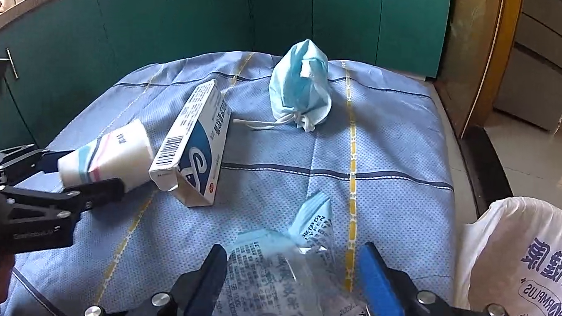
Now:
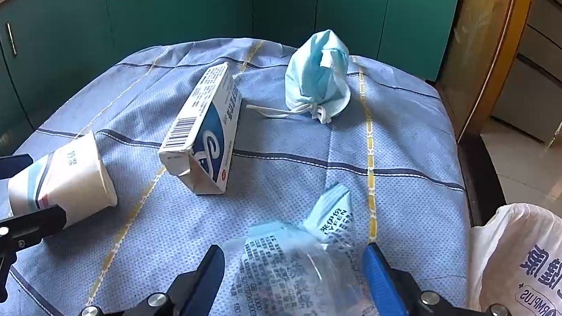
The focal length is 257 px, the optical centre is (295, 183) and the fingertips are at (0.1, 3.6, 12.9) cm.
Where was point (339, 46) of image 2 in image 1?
[318, 55]
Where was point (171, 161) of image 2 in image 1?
[161, 178]
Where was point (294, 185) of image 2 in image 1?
[277, 194]
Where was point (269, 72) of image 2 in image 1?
[258, 84]
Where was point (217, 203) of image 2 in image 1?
[205, 214]
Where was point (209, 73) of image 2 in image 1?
[197, 91]
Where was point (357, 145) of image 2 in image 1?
[340, 151]
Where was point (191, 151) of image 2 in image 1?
[177, 168]
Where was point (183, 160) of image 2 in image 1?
[172, 176]
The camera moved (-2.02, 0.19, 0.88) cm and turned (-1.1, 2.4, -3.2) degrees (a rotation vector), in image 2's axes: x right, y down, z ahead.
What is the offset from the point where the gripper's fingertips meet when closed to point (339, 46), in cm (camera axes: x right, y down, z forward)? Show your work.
In image 1: (318, 55)
Lens distortion: too large to triangulate
Estimated depth ≈ 19.9 cm
Right of the camera ≈ 3.8 cm
Down from the camera ≈ -11.9 cm
From the fingertips = (right, down, depth) - fingertips = (3.8, -11.9, 19.9) - (0.1, 3.6, 12.9) = (3.7, -15.5, 7.0) cm
Between the fingers? no
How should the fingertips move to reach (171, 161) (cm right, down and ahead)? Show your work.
In image 1: (161, 178)
Lens distortion: too large to triangulate
Estimated depth ≈ 13.7 cm
Right of the camera ≈ -7.2 cm
Down from the camera ≈ -1.3 cm
From the fingertips = (right, down, depth) - fingertips = (-7.2, -1.3, 13.7) - (0.1, 3.6, 12.9) = (-7.3, -4.9, 0.8) cm
Between the fingers? no
